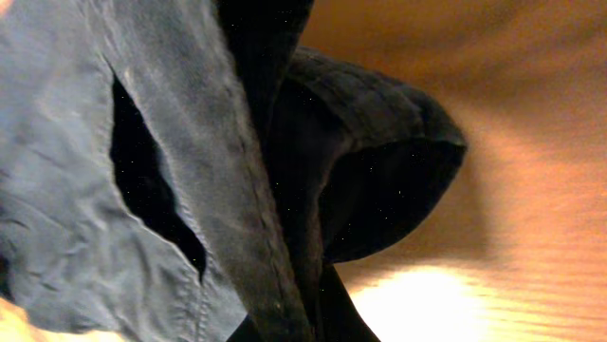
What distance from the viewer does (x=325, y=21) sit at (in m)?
0.147

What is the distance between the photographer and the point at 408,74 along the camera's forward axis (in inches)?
5.41

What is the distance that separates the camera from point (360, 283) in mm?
177

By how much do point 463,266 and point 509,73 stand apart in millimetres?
90

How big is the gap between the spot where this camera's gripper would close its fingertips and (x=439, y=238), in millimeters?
88

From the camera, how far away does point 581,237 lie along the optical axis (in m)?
0.125

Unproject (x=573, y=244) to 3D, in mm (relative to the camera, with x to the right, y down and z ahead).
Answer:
(114, 31, 127)

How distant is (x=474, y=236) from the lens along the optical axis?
0.143 meters

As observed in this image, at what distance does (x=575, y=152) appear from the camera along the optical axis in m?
0.119

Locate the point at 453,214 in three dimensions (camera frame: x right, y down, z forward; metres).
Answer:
(0.072, 0.021, 0.145)

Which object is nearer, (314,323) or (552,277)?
(314,323)

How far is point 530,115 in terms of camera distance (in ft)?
0.400

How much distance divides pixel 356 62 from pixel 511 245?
11.0cm

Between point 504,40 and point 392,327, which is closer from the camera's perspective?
point 504,40

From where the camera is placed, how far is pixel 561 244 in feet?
0.423

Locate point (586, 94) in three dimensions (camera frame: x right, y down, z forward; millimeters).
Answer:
(106, -28, 113)

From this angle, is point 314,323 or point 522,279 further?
point 522,279

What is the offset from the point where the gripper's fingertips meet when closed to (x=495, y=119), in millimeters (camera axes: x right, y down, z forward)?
(81, -56, 33)

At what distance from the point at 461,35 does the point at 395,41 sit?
0.026 meters

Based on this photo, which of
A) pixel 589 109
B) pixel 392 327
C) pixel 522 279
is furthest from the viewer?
pixel 392 327

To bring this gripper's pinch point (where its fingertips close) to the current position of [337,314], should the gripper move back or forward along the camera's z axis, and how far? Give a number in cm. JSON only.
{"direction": "back", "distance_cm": 3.1}

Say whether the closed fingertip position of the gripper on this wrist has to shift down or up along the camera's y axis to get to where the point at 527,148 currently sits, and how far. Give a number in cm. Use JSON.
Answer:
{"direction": "up", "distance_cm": 4.4}

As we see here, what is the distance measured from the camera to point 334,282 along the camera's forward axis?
78 mm

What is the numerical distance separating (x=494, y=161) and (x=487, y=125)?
0.63 inches

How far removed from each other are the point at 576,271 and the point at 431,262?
57 mm

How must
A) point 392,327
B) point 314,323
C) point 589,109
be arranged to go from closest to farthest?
point 314,323
point 589,109
point 392,327
